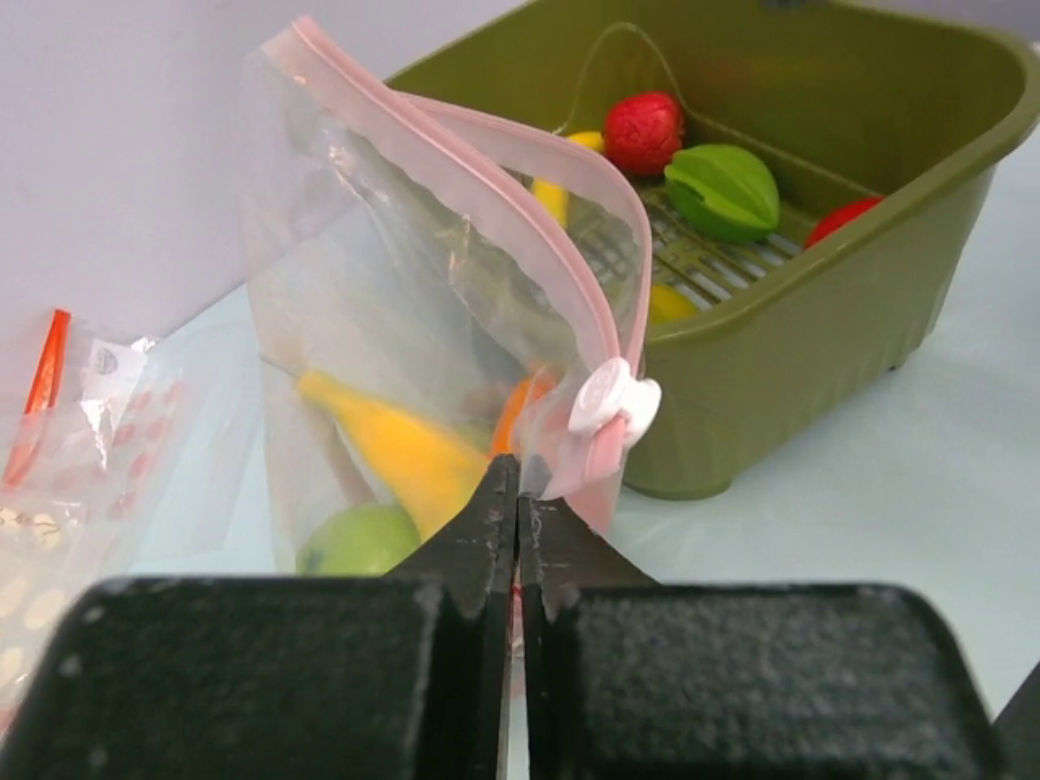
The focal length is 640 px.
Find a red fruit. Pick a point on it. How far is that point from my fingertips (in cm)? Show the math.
Where the fingertips would meet: pixel (517, 470), depth ≈ 14.9 cm
Red fruit: pixel (644, 122), depth ≈ 50.2 cm
Ahead = object depth − fingertip depth = 50.2 − 14.9 = 35.3 cm
Right of the fingertips ≈ 9.6 cm
Down from the fingertips ≈ -23.4 cm
Distance = √(ahead² + right² + down²) = √(35.3² + 9.6² + (-23.4)²) = 43.4 cm
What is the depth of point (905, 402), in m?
0.375
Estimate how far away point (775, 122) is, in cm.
44.9
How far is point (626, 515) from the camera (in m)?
0.377
